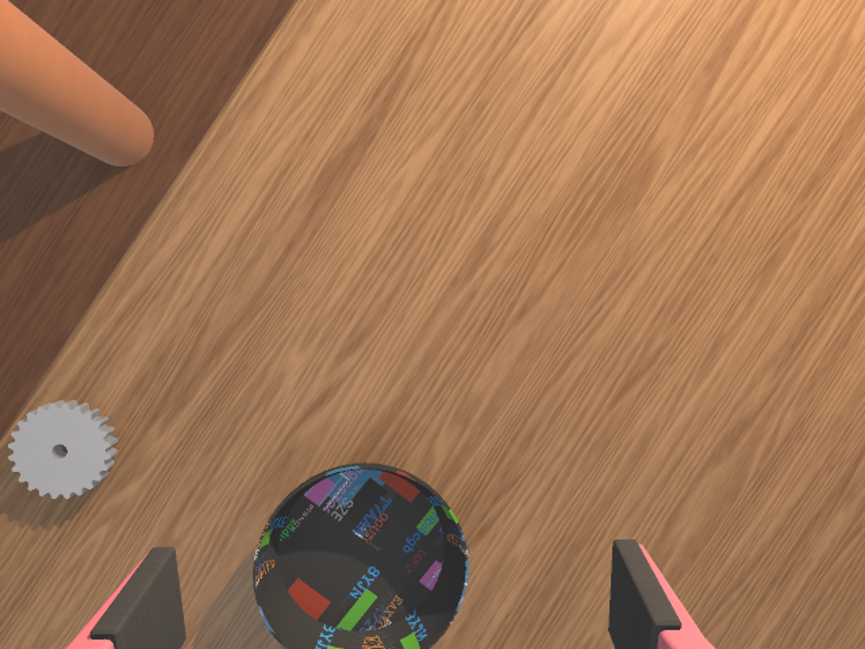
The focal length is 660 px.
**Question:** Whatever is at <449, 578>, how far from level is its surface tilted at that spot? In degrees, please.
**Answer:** 69°

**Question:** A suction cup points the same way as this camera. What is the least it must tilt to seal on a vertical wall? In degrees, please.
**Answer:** 83°

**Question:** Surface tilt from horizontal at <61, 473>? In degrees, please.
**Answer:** 0°

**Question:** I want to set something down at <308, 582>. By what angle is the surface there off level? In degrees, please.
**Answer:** 0°

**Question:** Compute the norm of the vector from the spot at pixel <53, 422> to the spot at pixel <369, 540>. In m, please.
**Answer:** 0.182 m

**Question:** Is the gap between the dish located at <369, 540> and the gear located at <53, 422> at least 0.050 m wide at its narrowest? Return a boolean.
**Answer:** true

